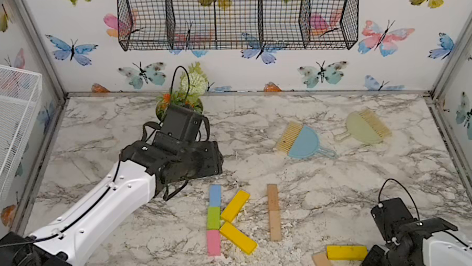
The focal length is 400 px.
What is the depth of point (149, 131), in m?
0.667
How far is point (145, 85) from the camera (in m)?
1.257
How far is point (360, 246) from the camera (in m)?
0.915
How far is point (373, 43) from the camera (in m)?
1.143
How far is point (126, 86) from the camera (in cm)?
125.4
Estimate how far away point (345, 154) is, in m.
1.093
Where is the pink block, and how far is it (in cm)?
(213, 238), 93.1 cm
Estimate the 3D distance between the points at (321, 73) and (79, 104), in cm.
75.2
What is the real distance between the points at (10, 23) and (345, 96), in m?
0.965
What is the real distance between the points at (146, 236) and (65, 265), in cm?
51.8
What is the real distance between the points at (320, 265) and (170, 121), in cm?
49.8
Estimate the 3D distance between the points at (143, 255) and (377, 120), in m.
0.756
